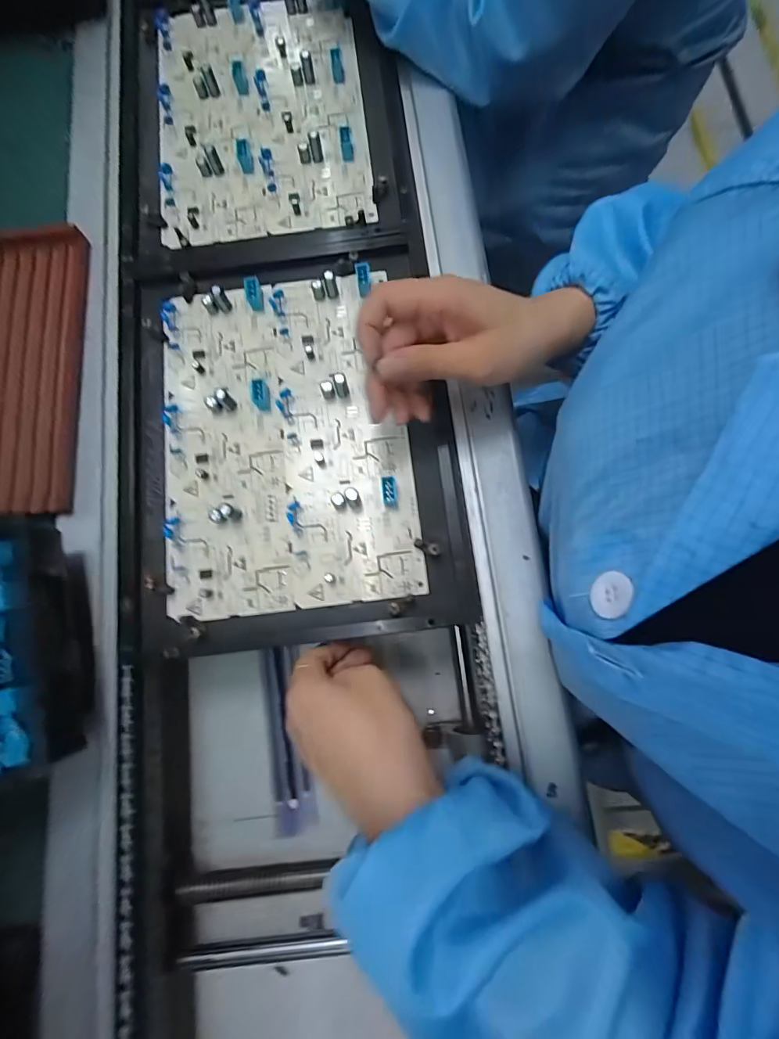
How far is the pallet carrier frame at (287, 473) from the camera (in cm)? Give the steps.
Edge pixels: (306, 257), (306, 644)
Actual size ≈ 29.9 cm
Size in pixels = 644 - 257 = 387 px
Focal length ≈ 440 px
Distance from the camera = focal length × actual size / size in pixels = 440 × 29.9 / 387 = 34.0 cm
